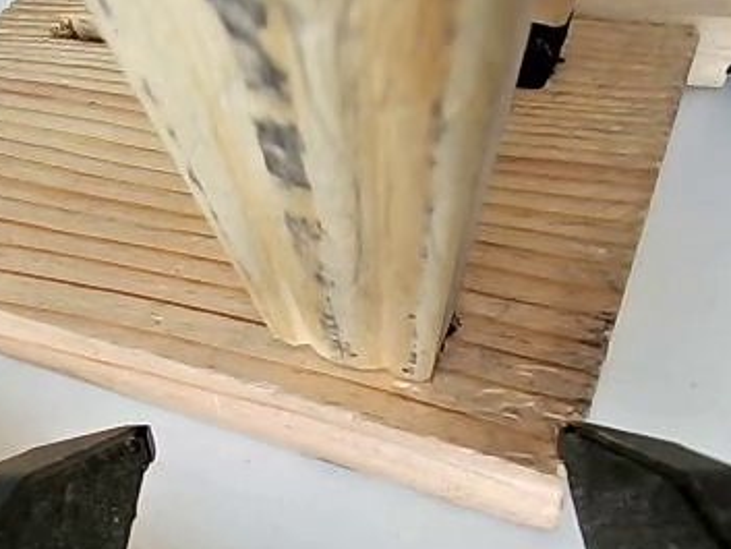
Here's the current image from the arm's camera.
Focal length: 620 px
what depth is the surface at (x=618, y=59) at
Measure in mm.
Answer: Estimated at 194 mm.
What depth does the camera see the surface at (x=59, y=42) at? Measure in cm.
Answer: Estimated at 24.1 cm.
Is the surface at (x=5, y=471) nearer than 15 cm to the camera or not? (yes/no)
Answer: yes
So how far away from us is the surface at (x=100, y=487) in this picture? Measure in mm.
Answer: It's about 79 mm away.
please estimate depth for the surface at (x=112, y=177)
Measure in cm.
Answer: It's about 18.7 cm away.
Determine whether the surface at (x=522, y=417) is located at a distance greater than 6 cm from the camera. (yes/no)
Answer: yes
